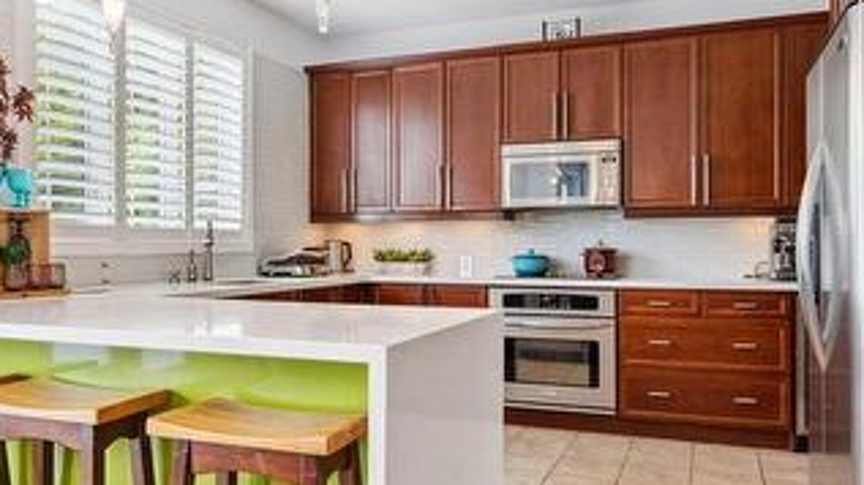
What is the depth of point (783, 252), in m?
4.21
